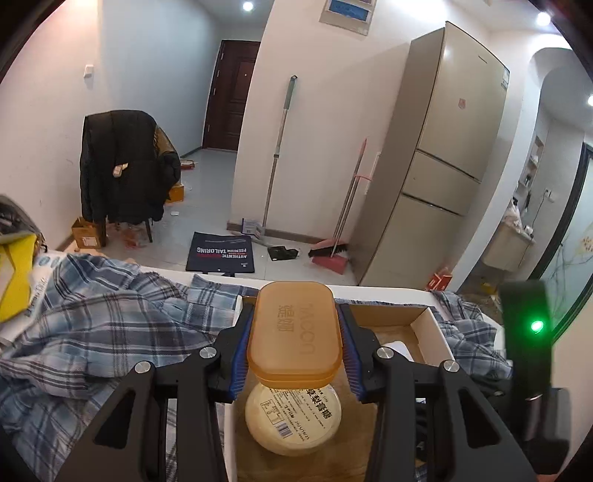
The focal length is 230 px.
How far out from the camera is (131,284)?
219 millimetres

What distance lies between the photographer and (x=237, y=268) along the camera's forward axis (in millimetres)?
1378

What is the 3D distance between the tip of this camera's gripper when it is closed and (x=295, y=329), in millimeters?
33

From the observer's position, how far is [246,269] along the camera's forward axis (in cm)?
139.8

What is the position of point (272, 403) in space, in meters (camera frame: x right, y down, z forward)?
(-0.016, 0.107, 0.133)

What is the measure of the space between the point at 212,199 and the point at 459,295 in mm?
2525

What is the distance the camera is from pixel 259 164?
1439 mm

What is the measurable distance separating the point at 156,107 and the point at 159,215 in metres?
1.66

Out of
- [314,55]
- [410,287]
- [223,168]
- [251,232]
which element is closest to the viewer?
[314,55]

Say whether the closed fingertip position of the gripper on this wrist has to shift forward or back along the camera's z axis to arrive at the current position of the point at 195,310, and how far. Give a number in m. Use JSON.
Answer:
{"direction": "forward", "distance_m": 0.099}

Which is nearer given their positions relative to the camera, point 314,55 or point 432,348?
point 432,348

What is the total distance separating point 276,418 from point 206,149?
4.34 m

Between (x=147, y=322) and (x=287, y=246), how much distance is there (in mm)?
1500

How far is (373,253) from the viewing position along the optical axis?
1.31 meters

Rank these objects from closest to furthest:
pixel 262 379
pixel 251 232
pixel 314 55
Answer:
pixel 262 379
pixel 314 55
pixel 251 232

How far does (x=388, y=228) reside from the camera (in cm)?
118.5

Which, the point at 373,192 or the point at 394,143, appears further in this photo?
the point at 373,192

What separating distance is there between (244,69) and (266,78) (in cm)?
276.2

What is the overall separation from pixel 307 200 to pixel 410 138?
2.693 ft

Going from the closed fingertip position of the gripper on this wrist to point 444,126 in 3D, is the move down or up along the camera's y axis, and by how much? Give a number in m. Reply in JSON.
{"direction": "up", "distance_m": 0.651}

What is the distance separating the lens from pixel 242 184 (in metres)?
1.52

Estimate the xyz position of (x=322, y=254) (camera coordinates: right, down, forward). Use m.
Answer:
(0.180, 0.026, 1.570)

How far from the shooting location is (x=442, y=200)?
106.2cm

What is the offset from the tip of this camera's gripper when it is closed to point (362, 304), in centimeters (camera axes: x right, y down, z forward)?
(7.4, 2.6, 11.0)

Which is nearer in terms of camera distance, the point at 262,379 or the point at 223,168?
the point at 262,379

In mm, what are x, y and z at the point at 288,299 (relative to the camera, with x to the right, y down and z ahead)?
(-4, 24, 112)

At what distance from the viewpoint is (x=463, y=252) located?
4.430ft
